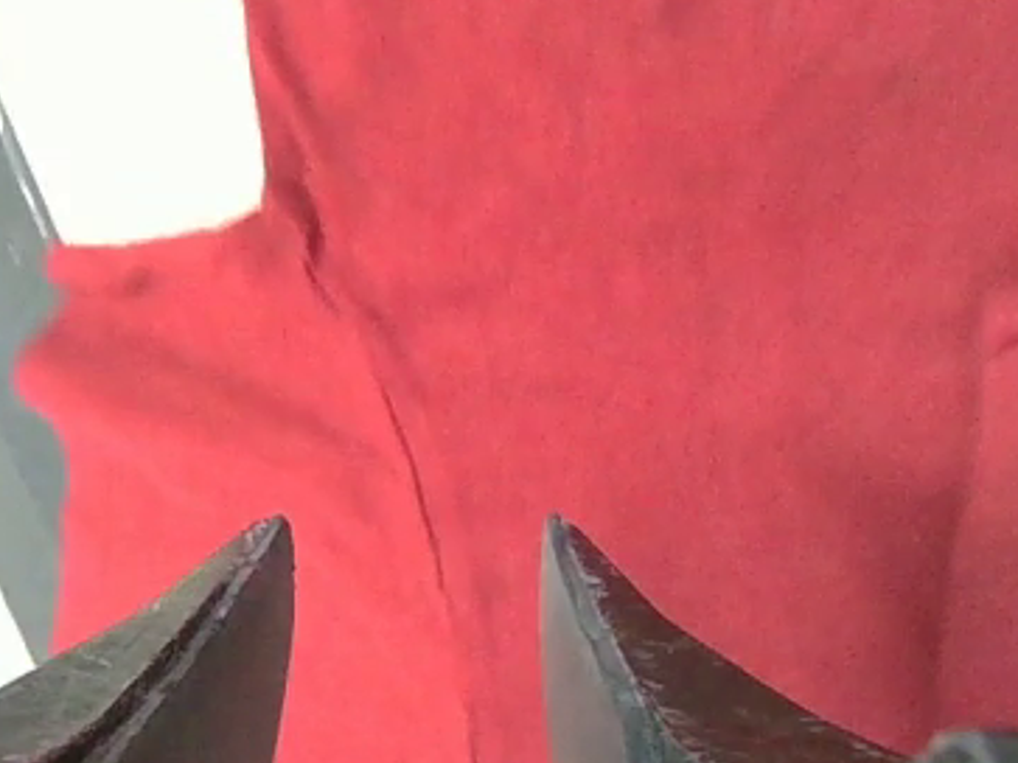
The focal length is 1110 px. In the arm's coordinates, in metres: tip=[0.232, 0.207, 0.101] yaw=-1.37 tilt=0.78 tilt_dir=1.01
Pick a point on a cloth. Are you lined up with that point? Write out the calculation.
Cloth: pixel (800, 150)
Going straight down, the gripper lands at: (692, 373)
Gap right in the picture: about 0.017 m
Gap up in the picture: about 0.043 m
Picture right, in the arm's axes = (cos(yaw), sin(yaw)) = (cos(-1.37), sin(-1.37)) = (0.199, -0.980)
Picture up, in the arm's axes = (-sin(yaw), cos(yaw)) = (0.980, 0.199)
Move = gap right * picture right + gap up * picture up = 0.017 * (0.199, -0.980) + 0.043 * (0.980, 0.199) = (0.046, -0.008) m
Target = tip + move = (0.232, 0.207) + (0.046, -0.008) = (0.278, 0.199) m
Length of the move = sqrt(0.046^2 + (-0.008)^2) = 0.047 m
Lined up (within 0.02 m)? 0.047 >= 0.02, so no
